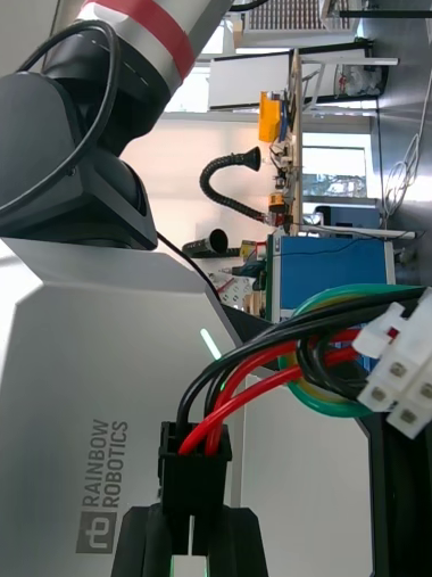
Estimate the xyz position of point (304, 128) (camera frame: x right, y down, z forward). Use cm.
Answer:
(73.6, -134.4, 382.5)

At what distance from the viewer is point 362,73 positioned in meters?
3.332

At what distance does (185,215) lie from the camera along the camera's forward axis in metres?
3.618

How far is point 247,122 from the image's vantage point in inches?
152.72

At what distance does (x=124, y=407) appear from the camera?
0.210 m

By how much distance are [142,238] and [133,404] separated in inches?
6.17

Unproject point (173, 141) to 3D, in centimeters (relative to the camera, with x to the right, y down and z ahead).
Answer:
(-36.7, -125.2, 384.8)

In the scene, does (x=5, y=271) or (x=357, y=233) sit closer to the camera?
(x=5, y=271)

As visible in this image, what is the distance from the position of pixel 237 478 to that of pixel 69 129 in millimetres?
228

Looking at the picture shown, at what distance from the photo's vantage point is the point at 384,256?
2.699 meters

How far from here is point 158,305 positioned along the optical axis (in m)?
0.232

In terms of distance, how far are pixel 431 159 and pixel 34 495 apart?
2.694 meters

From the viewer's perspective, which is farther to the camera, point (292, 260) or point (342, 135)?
point (342, 135)

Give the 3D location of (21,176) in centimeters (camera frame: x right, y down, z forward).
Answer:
(-12.3, -7.0, 27.8)

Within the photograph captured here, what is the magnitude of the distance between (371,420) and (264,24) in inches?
151.30

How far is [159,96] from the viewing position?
340 mm

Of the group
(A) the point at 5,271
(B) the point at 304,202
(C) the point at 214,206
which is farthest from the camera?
(C) the point at 214,206

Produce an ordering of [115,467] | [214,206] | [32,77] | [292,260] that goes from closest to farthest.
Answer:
[115,467] < [32,77] < [292,260] < [214,206]

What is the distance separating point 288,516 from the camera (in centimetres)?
23.7

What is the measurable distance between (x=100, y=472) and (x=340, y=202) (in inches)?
127.53

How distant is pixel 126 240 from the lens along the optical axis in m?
0.321

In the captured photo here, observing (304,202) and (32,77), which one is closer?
(32,77)

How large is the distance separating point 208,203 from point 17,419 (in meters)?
3.530
